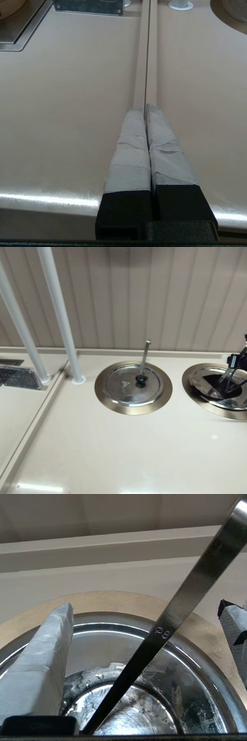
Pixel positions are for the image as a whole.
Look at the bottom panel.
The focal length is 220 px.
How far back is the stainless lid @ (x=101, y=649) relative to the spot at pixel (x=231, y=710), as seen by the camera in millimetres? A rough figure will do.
Roughly 31 mm.
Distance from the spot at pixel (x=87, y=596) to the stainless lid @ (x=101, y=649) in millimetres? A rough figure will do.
Roughly 57 mm.
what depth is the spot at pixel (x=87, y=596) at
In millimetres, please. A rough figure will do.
Roughly 219 mm.
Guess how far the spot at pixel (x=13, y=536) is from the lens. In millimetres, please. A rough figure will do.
Roughly 239 mm.
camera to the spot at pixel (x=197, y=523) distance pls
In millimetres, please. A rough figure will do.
Roughly 236 mm.
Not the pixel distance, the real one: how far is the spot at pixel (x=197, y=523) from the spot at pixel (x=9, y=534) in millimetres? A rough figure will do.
Roughly 200 mm.
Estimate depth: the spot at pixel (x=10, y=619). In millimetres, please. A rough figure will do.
Roughly 211 mm.
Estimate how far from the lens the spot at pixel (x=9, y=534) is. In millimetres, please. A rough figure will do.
Roughly 235 mm.
